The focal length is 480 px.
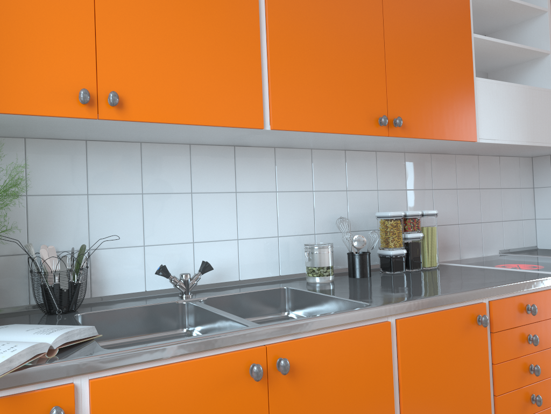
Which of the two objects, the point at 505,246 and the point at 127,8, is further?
the point at 505,246

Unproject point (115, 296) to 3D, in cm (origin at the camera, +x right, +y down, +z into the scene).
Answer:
(-50, 32, 164)

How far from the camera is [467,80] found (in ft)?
6.75

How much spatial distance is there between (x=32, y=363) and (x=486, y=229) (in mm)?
2403

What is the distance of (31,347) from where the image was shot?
3.03 ft

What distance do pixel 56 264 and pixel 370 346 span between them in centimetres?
99

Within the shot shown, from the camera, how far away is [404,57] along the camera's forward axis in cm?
187

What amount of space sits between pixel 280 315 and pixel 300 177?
23.7 inches

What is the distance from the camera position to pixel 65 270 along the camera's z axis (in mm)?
1515

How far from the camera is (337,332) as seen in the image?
1272 mm

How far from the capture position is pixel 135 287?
66.2 inches

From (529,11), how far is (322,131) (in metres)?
1.53

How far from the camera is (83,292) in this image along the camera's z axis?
1.59 meters

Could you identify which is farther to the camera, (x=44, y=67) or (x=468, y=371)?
(x=468, y=371)

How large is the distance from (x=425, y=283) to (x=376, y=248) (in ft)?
1.75

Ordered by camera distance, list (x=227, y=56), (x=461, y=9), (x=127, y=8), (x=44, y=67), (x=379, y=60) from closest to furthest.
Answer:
1. (x=44, y=67)
2. (x=127, y=8)
3. (x=227, y=56)
4. (x=379, y=60)
5. (x=461, y=9)

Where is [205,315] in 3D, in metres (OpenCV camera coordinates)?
(-0.17, 0.35, 1.46)

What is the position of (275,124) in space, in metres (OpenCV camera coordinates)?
(0.05, -0.25, 1.57)

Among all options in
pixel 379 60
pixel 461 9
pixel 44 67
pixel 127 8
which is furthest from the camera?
pixel 461 9

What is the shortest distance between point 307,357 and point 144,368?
16.5 inches

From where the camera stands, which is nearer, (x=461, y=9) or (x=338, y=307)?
(x=338, y=307)

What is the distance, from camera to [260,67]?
5.09 ft

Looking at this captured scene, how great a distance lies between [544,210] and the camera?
2.81m
